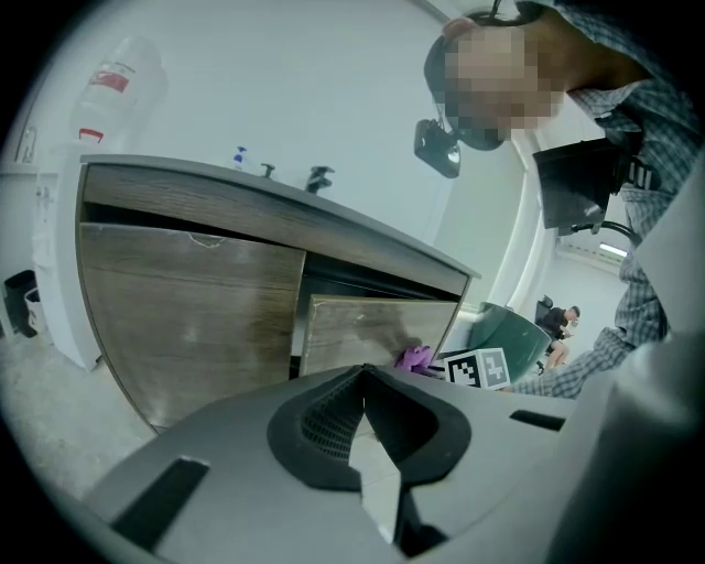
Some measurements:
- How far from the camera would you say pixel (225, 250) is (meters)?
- Estimated at 0.175 m.
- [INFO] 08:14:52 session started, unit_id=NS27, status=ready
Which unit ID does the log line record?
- The unit ID is NS27.
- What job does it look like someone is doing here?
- Someone seems to be using a hand-held gripper around the front of a cabinet, perhaps to open or close it.
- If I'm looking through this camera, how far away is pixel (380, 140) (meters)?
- Around 0.602 m.
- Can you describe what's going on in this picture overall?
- A wide, round fisheye view looks over a grey gripper towards a cabinet with wood-look fronts and a dark tap on top. A person in a checked shirt with a headset leans in from the right, and someone else sits in the background. A large clear bottle with a red and white label stands on the left.
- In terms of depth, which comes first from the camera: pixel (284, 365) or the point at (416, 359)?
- pixel (284, 365)
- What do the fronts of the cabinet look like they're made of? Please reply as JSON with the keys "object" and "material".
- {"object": "cabinet fronts", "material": "wood or wood-look board"}
